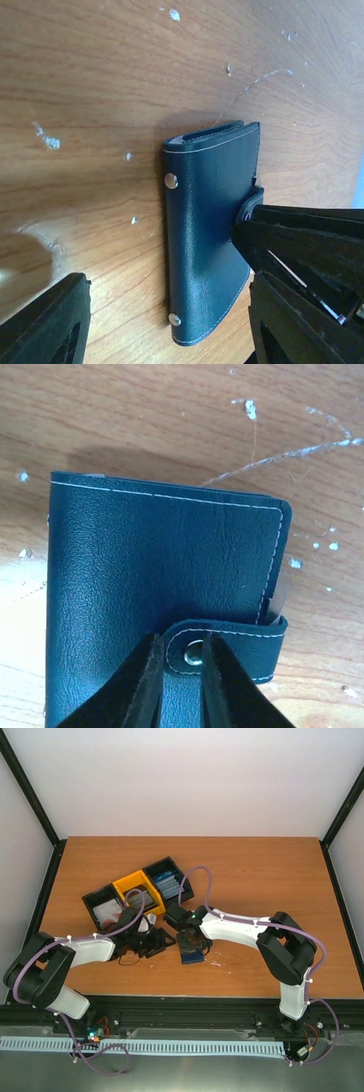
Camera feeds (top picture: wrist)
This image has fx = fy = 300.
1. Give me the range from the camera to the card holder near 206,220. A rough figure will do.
around 5 in
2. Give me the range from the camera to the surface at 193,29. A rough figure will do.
around 5 in
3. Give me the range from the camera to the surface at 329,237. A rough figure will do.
around 5 in
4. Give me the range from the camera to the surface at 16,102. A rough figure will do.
around 3 in
